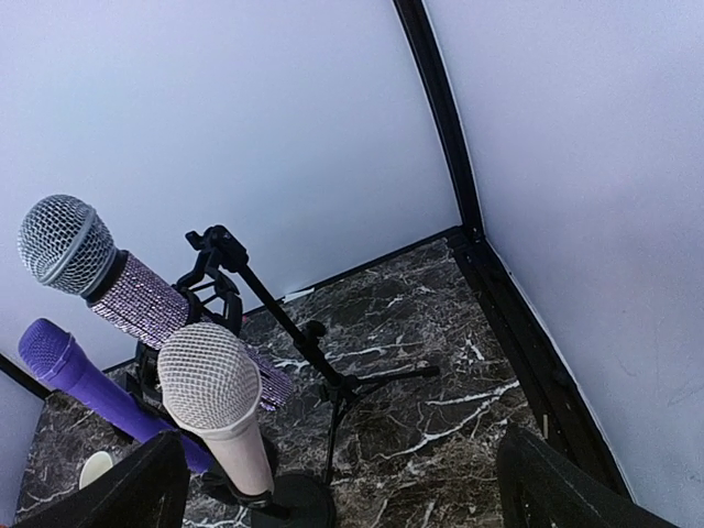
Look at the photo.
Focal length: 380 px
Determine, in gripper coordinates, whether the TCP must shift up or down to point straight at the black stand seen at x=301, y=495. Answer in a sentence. Move down.
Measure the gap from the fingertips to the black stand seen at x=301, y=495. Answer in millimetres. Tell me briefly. About 372 mm straight-line.
